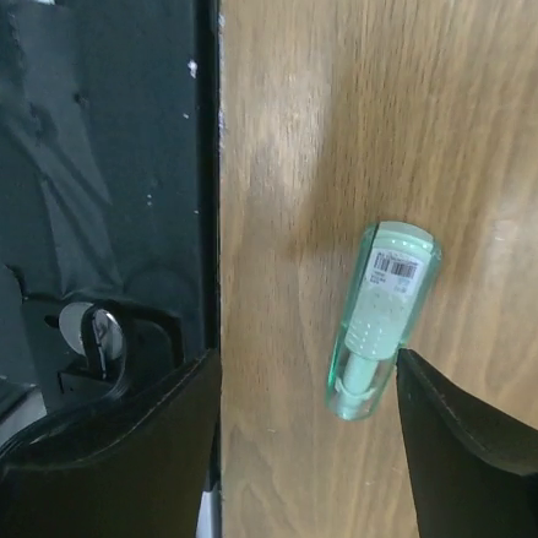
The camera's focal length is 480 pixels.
<question>Planning a pinch grasp on the translucent green highlighter seen at x=379, y=320: how wide is it?
(A) 0.5 centimeters (B) 2.5 centimeters (C) 1.2 centimeters</question>
<answer>(B)</answer>
<question>Checking: how far is the translucent green highlighter seen at x=379, y=320 from my camera right now?
(A) 5.5 centimeters (B) 16.7 centimeters (C) 9.6 centimeters</question>
<answer>(B)</answer>
<question>Find the distance between the black base rail seen at x=103, y=184 and the translucent green highlighter seen at x=379, y=320.
(A) 17.8 centimeters (B) 28.1 centimeters (C) 11.2 centimeters (D) 44.4 centimeters</question>
<answer>(C)</answer>
